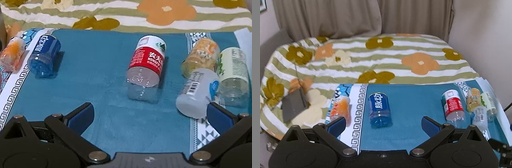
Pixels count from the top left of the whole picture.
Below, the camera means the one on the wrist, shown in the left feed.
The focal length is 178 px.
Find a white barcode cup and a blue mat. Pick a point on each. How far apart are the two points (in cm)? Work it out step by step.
White barcode cup: at (196, 93), depth ≈ 27.0 cm
Blue mat: at (99, 70), depth ≈ 37.8 cm
Gap across the image ≈ 18.6 cm
Depth gap = 37.8 − 27.0 = 10.8 cm
Straight-line distance = √(gap across the image² + depth gap²) = √(18.6² + 10.8²) = 21.5 cm
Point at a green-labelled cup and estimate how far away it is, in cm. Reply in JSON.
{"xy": [233, 72], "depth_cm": 29.7}
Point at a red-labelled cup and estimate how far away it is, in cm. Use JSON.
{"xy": [147, 68], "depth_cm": 30.5}
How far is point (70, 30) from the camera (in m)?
0.479
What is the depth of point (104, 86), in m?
0.351
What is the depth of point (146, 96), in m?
0.320
